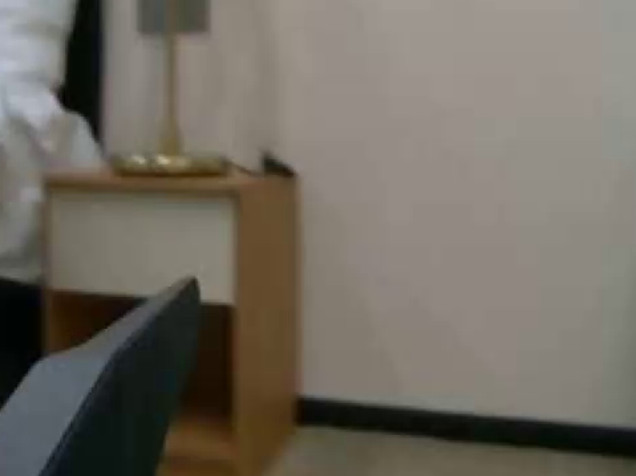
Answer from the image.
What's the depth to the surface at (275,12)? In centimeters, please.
It's roughly 147.2 cm from the lens.
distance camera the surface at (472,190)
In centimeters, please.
The camera is 137.4 cm from the surface at (472,190).
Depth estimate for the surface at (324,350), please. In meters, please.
That's 1.510 m.
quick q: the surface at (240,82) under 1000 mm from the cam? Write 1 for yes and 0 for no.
0
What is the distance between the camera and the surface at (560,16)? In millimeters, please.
1282 mm from the camera.
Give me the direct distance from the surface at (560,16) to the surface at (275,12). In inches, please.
Around 24.4 in, point to point.
